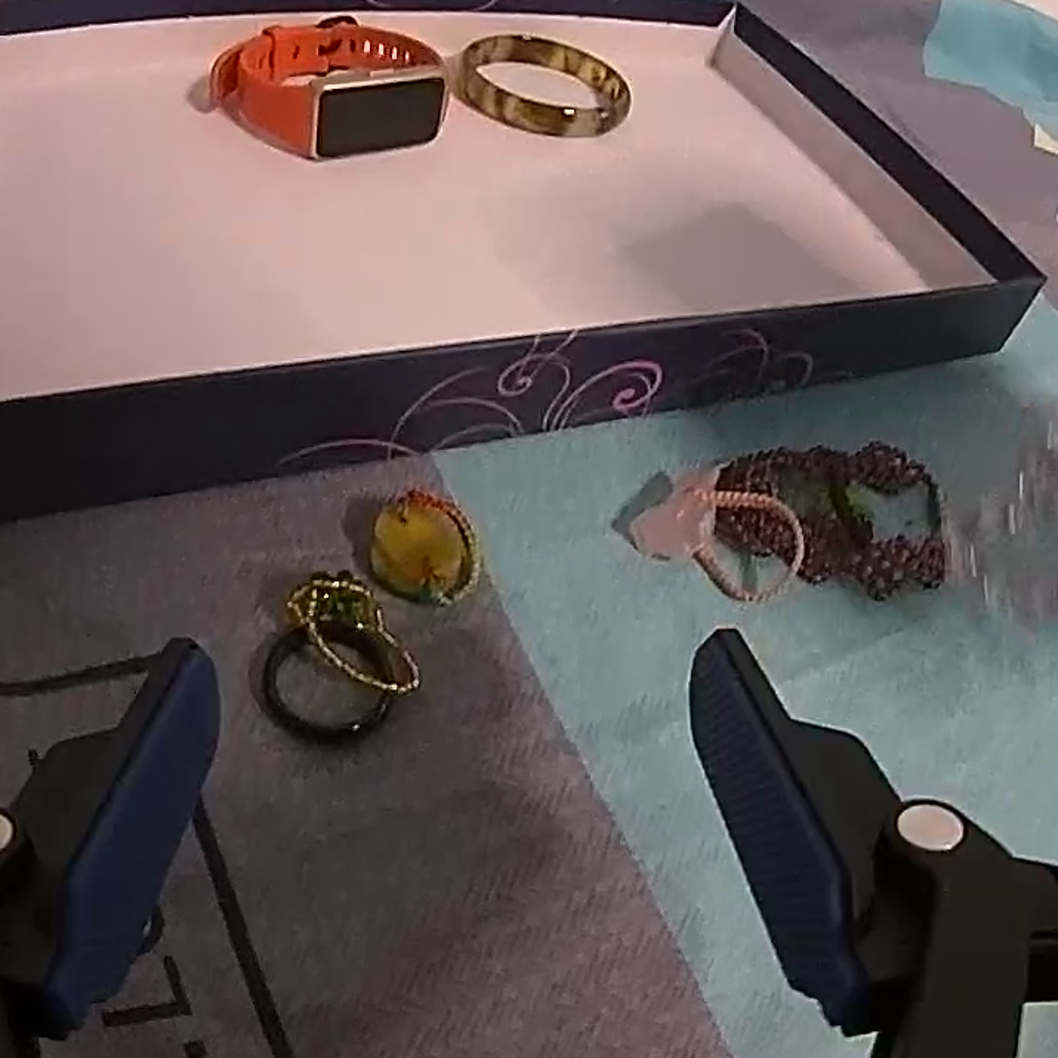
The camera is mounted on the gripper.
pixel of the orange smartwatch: (335, 108)
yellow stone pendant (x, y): (423, 552)
